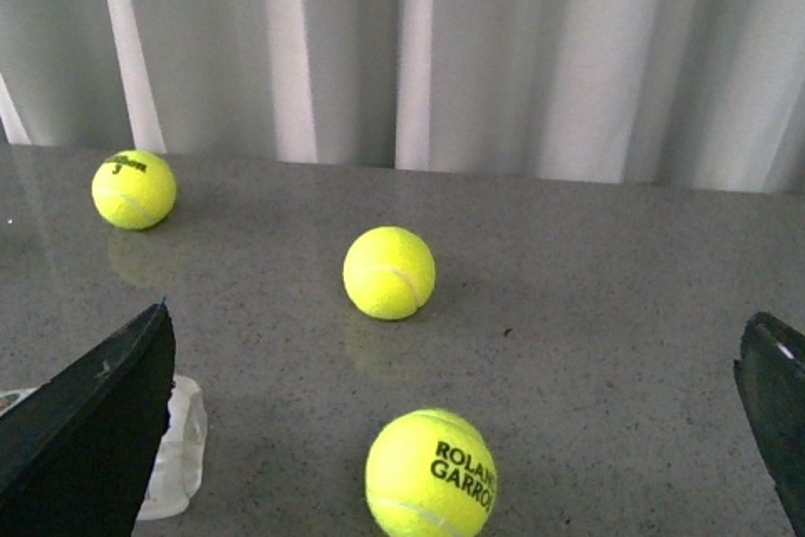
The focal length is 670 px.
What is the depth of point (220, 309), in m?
0.504
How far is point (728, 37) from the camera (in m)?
0.632
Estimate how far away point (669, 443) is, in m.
0.407
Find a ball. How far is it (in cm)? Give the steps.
Pixel: (431, 472)
Opposite edges: (366, 481), (497, 481)
Size in the image = 497 - 366 = 131 px
Real size ~ 6.5 cm
Depth = focal length * real size / size in the image = 670 * 6.5 / 131 = 33.2 cm
